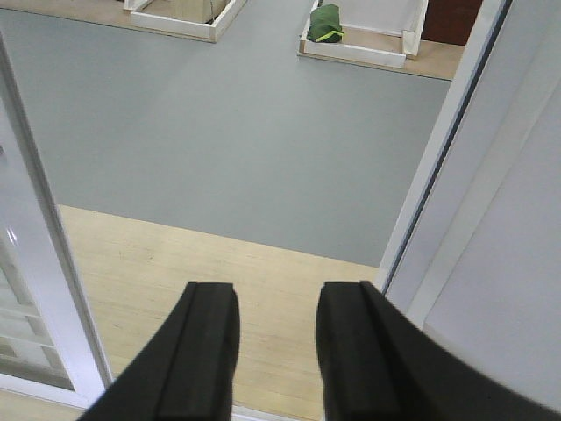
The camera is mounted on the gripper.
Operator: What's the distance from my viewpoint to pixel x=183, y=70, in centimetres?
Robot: 231.2 cm.
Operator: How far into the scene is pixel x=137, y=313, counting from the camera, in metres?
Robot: 1.199 m.
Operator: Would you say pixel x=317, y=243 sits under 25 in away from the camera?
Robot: No.
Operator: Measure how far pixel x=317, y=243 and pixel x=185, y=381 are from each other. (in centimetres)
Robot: 140.1 cm.
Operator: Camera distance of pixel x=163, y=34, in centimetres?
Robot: 262.6 cm.
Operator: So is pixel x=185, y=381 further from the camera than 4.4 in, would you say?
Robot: No.
